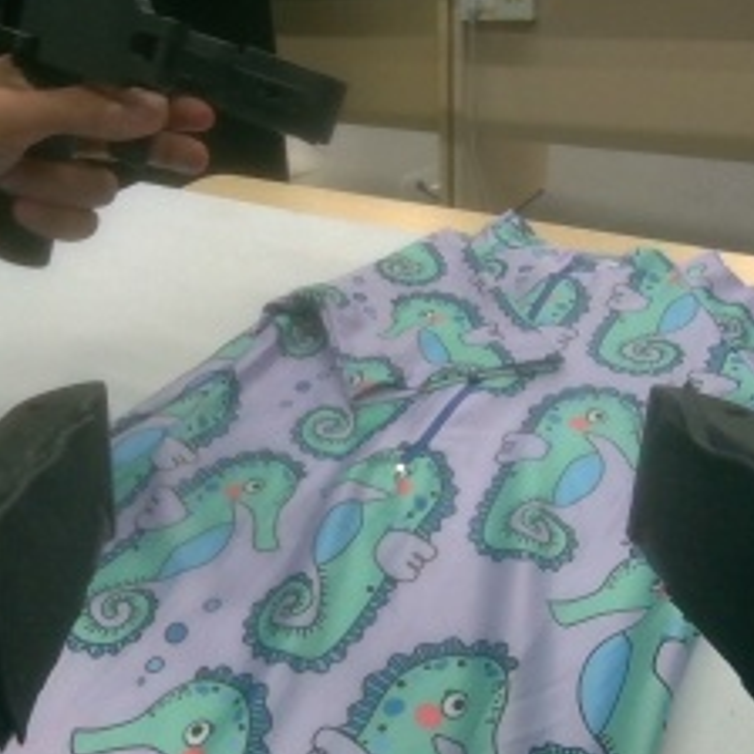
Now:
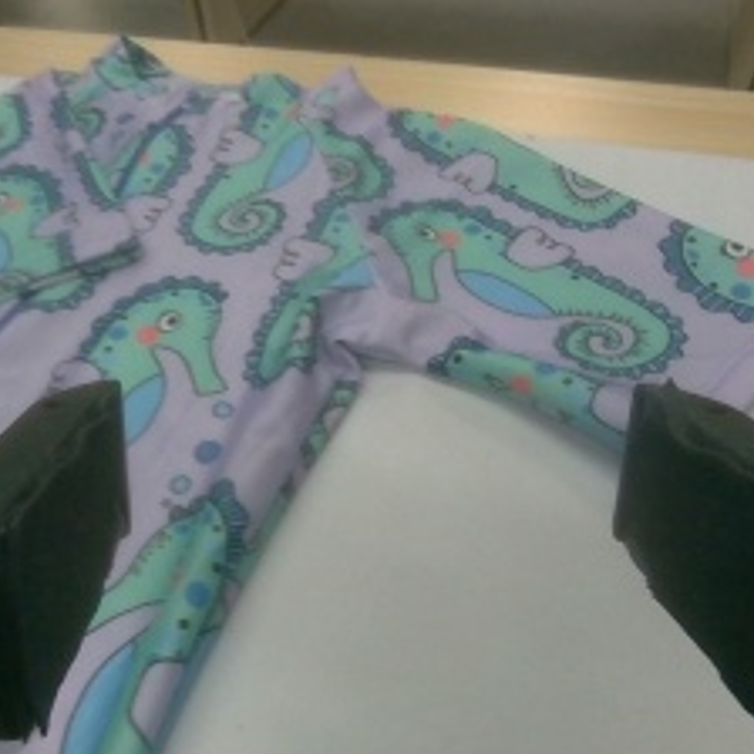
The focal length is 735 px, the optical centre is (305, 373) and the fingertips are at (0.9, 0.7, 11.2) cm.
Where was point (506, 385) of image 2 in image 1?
out of view
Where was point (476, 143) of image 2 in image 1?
out of view
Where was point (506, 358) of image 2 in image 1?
out of view
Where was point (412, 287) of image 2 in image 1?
out of view
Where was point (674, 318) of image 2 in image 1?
out of view
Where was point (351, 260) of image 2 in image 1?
out of view
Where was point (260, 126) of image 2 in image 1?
[645, 286]
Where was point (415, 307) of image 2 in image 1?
out of view
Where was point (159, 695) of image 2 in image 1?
[675, 659]
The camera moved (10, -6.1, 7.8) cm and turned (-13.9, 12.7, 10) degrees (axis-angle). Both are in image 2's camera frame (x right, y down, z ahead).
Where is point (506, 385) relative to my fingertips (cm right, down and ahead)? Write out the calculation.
Same point in image 1: out of view, so can't triangulate
Estimated depth ≈ 22.6 cm
Right of the camera = (x - centre x) · depth / focal length = (506 - 305) · 22.6 / 735 = 6.2 cm
Down from the camera = (y - centre y) · depth / focal length = (385 - 373) · 22.6 / 735 = 0.4 cm
From the fingertips = (right, down, depth) - fingertips = (6.2, 0.4, 22.6) - (0.9, 0.7, 11.2) = (5.3, -0.3, 11.4) cm
Is that point where the fingertips would close? no
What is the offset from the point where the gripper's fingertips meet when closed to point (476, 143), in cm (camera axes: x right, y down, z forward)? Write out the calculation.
Same point in image 1: out of view, so can't triangulate
Estimated depth ≈ 31.8 cm
Right of the camera = (x - centre x) · depth / focal length = (476 - 305) · 31.8 / 735 = 7.4 cm
Down from the camera = (y - centre y) · depth / focal length = (143 - 373) · 31.8 / 735 = -10.0 cm
From the fingertips = (right, down, depth) - fingertips = (7.4, -10.0, 31.8) - (0.9, 0.7, 11.2) = (6.5, -10.7, 20.6) cm
Is that point where the fingertips would close? no
